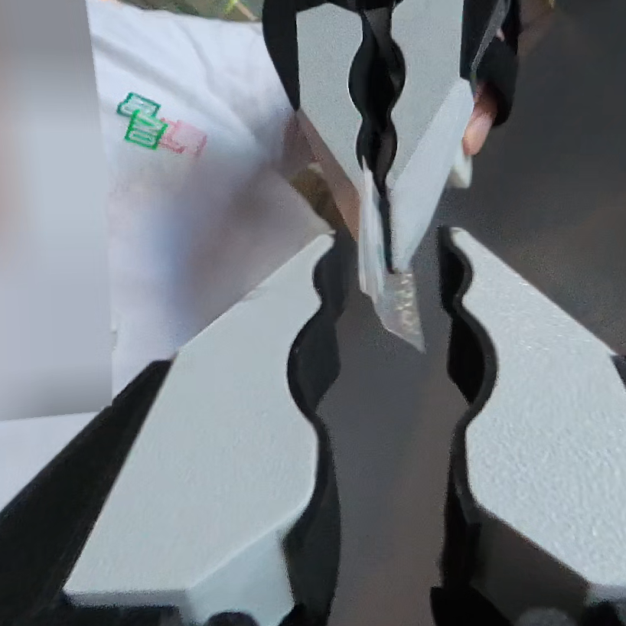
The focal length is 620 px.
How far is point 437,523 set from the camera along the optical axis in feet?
0.61

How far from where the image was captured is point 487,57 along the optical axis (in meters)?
0.21

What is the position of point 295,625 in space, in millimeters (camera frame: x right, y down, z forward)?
(-3, 99, 203)

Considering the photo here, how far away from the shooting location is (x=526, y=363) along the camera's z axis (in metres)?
0.09

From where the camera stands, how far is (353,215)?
0.20 meters

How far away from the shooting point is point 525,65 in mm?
331

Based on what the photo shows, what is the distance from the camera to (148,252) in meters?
0.34

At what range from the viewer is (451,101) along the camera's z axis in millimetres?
189

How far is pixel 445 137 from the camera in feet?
0.62

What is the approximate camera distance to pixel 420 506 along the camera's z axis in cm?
19.7
